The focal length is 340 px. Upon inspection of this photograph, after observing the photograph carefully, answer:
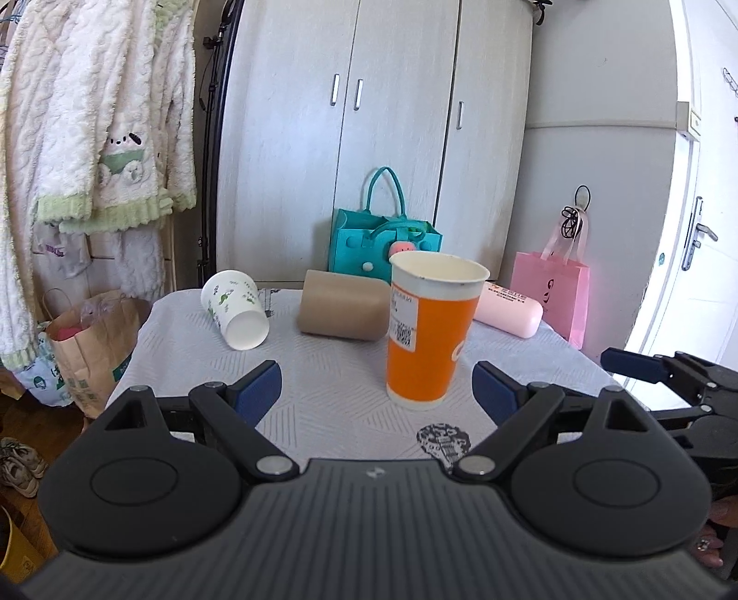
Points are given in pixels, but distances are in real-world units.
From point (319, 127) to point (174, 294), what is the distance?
26.67 inches

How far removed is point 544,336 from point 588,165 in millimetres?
721

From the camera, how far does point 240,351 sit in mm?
348

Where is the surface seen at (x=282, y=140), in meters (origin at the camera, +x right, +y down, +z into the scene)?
(-0.256, -0.408, 0.884)

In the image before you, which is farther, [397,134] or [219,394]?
[397,134]

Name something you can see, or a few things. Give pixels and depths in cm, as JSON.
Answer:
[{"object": "pink cup", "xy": [507, 310], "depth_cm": 47.1}, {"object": "brown cup", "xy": [343, 311], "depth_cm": 38.3}, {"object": "orange paper cup", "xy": [431, 333], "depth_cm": 26.8}, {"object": "white patterned cloth", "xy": [322, 396], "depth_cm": 30.4}, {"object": "paper bag", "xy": [92, 350], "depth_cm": 68.8}]

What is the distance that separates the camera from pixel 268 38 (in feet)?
2.462

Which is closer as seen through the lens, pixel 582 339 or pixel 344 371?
pixel 344 371

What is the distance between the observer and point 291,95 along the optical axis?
843 mm

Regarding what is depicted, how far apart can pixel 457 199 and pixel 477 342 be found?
795 millimetres

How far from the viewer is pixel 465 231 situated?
1.191m

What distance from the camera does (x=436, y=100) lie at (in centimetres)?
98.3

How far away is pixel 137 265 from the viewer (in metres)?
0.829

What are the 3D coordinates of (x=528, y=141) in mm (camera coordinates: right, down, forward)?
(601, -560, 1160)

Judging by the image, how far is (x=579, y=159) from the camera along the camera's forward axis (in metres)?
0.916

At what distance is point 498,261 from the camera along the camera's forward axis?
1.299 meters

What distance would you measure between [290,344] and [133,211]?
0.471 m

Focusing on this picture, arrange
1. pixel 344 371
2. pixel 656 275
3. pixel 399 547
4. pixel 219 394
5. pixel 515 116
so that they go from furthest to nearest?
1. pixel 515 116
2. pixel 656 275
3. pixel 344 371
4. pixel 219 394
5. pixel 399 547
